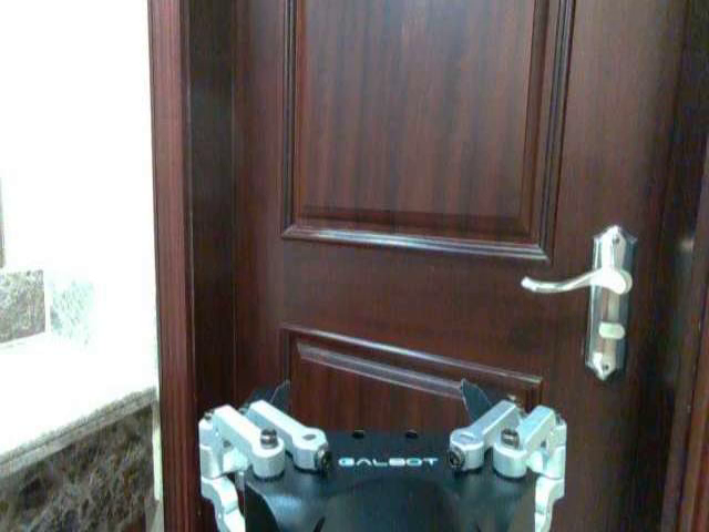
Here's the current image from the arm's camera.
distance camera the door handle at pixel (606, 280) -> ~42.9 cm
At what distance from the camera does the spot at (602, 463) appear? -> ~47.4 cm
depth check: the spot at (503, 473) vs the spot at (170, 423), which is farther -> The spot at (170, 423)
